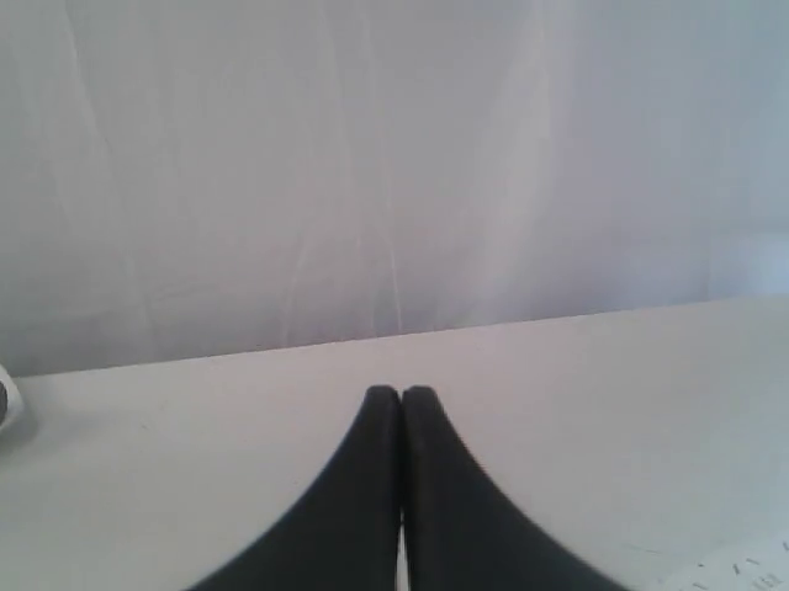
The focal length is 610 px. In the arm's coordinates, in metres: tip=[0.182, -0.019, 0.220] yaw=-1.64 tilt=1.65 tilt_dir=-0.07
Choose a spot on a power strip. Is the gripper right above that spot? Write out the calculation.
Power strip: at (739, 569)
Spot straight below the gripper: below the image
Gap right in the image ≈ 0.199 m
Gap up in the image ≈ 0.195 m
Image right, in the arm's axes = (cos(yaw), sin(yaw)) = (cos(-1.64), sin(-1.64)) = (-0.069, -0.998)
Image up, in the arm's axes = (-sin(yaw), cos(yaw)) = (0.998, -0.069)
Move = gap right × image right + gap up × image up = 0.199 × (-0.069, -0.998) + 0.195 × (0.998, -0.069) = (0.181, -0.212) m
Goal = tip + move = (0.182, -0.019) + (0.181, -0.212) = (0.363, -0.231) m
Length of the move = √(0.181² + (-0.212)²) = 0.279 m
Lined up (within 0.02 m)? 0.279 ≥ 0.02, so no
